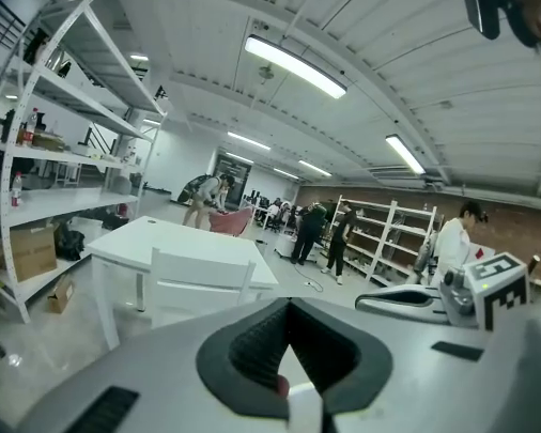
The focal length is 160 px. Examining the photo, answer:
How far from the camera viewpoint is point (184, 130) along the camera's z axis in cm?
490.1

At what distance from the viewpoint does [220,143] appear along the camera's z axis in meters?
5.09

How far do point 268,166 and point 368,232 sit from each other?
3.68 metres

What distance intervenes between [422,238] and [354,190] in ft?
9.05

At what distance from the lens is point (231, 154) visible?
5122mm

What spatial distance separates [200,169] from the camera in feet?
17.13

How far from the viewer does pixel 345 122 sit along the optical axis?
2.52 metres

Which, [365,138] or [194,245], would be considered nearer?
[194,245]

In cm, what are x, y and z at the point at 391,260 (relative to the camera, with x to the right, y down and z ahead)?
(302.0, 111.5, 331.1)

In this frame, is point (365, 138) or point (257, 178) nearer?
point (365, 138)

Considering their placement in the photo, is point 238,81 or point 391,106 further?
point 238,81

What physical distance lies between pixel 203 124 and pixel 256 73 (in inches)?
118.81

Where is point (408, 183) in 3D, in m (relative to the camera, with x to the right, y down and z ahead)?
(3.346, -0.823, 3.065)

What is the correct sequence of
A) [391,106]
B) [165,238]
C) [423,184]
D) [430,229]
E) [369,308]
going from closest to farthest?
[369,308], [165,238], [391,106], [430,229], [423,184]

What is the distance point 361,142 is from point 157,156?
20.614 feet

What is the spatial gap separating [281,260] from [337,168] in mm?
3446

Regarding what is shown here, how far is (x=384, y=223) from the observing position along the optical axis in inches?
131.51

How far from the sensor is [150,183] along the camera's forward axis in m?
5.10

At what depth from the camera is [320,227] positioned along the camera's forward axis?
3.10 m

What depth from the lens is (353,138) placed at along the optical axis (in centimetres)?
294.0

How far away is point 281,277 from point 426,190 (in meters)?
3.76

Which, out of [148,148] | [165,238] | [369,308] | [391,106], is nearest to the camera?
[369,308]

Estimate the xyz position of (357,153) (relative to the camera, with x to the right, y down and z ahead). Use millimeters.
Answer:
(2147, -1591, 3511)
